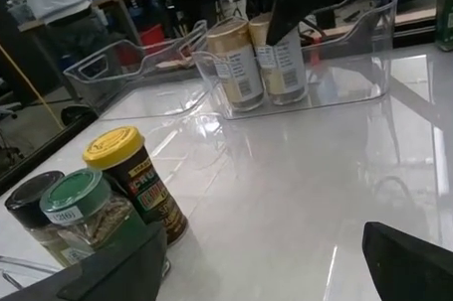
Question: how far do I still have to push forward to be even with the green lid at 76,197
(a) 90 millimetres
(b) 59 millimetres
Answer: (a) 90 millimetres

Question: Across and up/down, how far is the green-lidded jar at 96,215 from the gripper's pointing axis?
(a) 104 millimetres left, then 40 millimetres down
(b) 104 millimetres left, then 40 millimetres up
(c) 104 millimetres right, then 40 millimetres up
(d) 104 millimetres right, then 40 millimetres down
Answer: (a) 104 millimetres left, then 40 millimetres down

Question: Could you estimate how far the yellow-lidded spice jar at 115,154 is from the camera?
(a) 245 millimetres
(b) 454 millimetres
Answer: (a) 245 millimetres

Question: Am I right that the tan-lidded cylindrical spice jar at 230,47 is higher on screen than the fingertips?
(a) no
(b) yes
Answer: (b) yes

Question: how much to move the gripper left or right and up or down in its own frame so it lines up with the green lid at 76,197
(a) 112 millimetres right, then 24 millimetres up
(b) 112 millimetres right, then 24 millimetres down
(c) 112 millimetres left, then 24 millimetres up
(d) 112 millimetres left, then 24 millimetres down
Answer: (d) 112 millimetres left, then 24 millimetres down

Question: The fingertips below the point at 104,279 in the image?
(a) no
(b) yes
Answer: (a) no

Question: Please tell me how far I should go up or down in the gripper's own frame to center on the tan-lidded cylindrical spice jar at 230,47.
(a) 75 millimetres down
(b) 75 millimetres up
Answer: (b) 75 millimetres up

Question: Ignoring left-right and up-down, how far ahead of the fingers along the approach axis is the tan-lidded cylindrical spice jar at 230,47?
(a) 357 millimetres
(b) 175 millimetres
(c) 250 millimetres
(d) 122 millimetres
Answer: (a) 357 millimetres

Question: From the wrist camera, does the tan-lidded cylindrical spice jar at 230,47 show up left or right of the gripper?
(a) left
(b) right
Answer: (a) left

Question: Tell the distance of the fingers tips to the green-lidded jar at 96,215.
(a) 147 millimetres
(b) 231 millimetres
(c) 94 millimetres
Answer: (a) 147 millimetres

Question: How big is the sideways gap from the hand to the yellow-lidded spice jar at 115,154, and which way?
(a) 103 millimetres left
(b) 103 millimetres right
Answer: (a) 103 millimetres left

